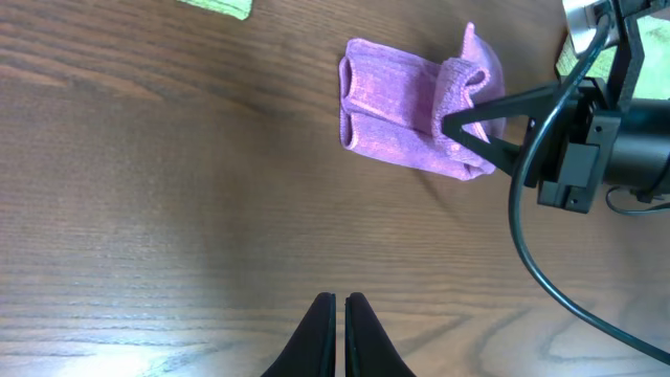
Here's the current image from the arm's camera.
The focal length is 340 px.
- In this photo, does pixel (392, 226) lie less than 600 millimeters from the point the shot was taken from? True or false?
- true
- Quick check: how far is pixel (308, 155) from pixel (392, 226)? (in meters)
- 0.101 meters
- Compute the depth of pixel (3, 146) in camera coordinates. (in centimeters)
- 21.9 centimeters
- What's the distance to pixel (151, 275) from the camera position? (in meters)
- 0.236 meters
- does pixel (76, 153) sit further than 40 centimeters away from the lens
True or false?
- false
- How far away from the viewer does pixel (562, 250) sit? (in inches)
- 15.7 inches
